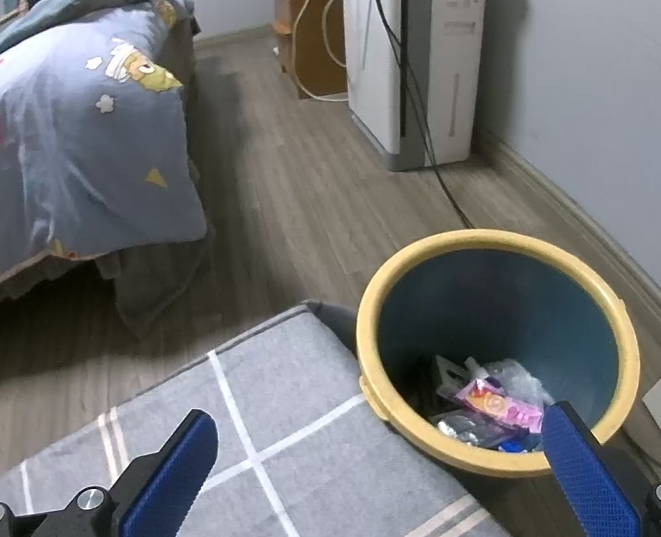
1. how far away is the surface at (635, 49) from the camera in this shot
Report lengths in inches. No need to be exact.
18 inches
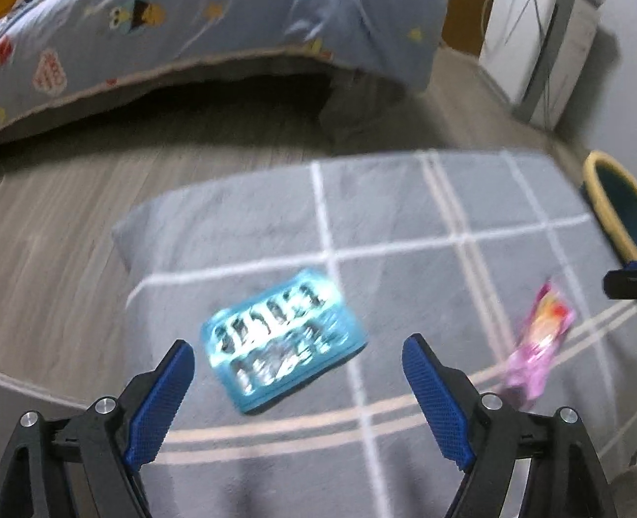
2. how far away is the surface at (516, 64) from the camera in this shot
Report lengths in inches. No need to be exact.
28 inches
